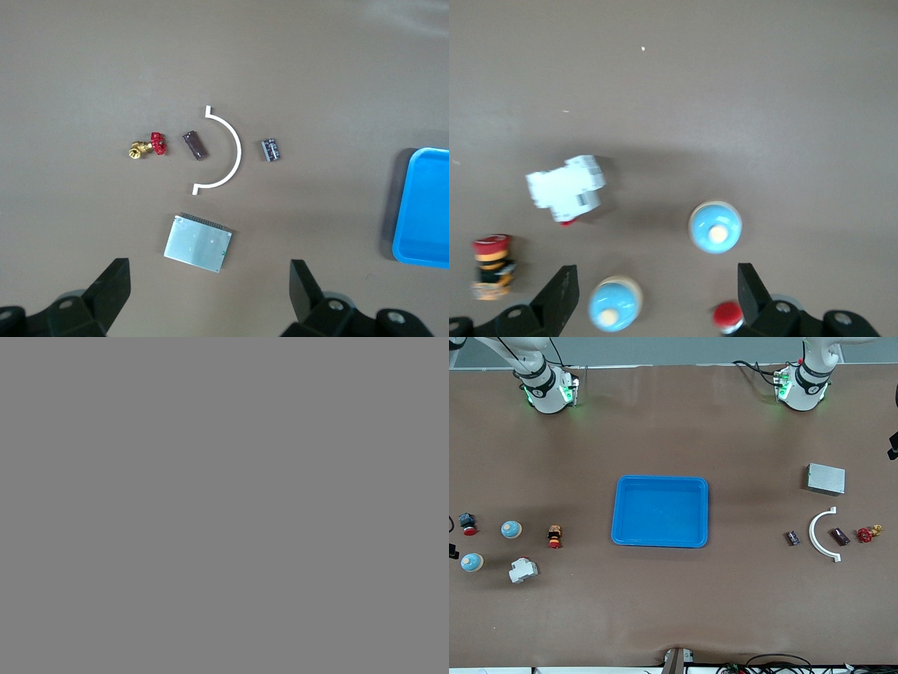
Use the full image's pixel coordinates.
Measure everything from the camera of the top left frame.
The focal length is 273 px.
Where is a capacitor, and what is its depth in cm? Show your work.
Location: (272, 150)
Edge pixels: (267, 139), (273, 160)
Size in the image = √((273 − 267)² + (160 − 139)²) = 22 px
Real size ≈ 4.9 cm
Depth = focal length × real size / size in the image = 273 × 4.9 / 22 = 60.8 cm
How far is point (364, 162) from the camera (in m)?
0.614
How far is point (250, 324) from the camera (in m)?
0.655
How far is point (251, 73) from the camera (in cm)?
59.7
